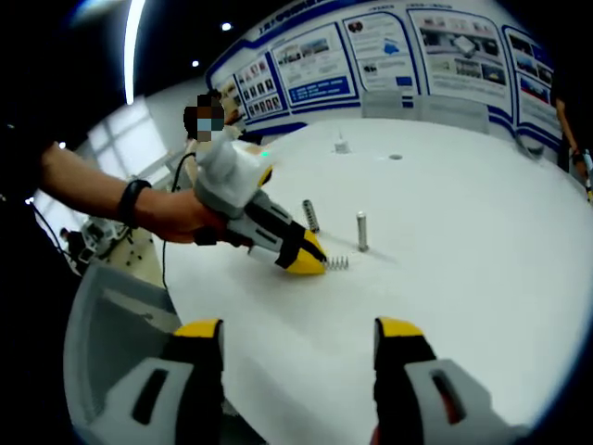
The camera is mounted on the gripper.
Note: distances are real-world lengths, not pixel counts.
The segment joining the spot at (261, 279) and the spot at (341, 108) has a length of 247 centimetres.
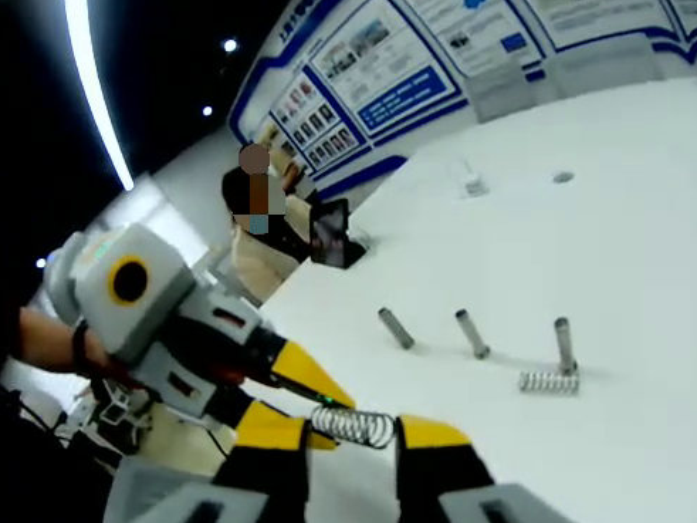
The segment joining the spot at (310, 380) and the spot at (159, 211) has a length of 478 centimetres.
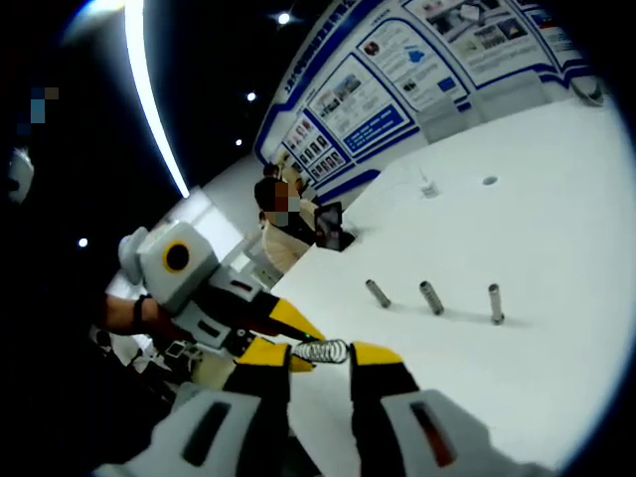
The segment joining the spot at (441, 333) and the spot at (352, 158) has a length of 295 centimetres.
